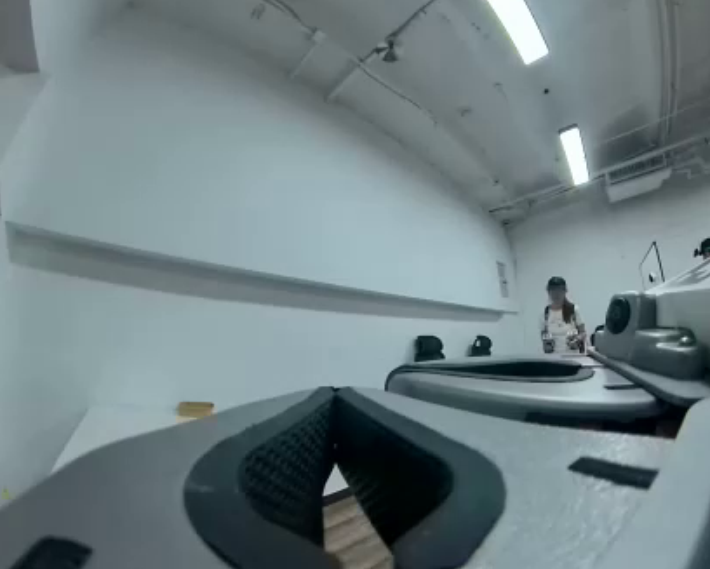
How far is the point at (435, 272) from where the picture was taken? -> Around 2487 mm
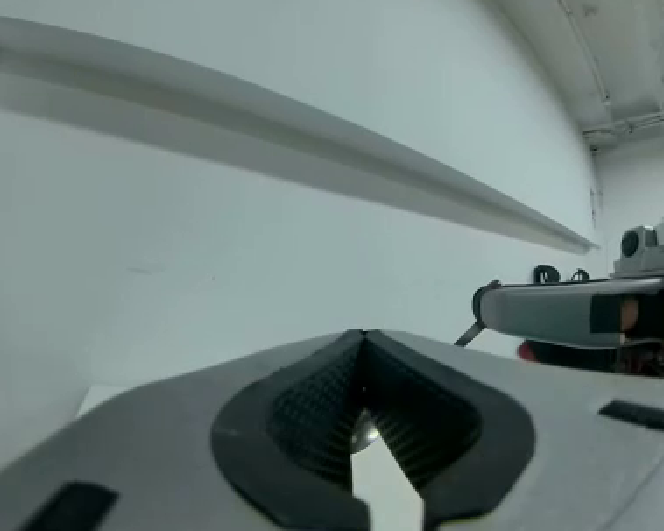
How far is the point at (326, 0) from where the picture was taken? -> Around 529 mm
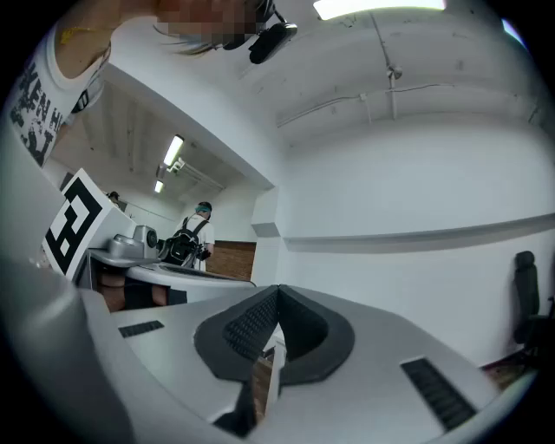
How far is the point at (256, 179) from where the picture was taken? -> Around 1665 mm
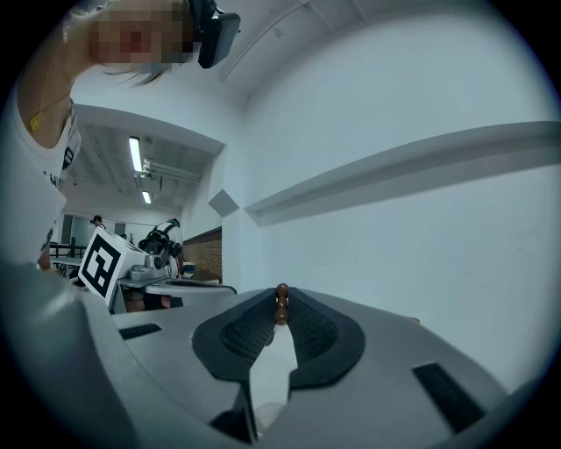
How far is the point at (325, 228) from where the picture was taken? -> Around 723 mm
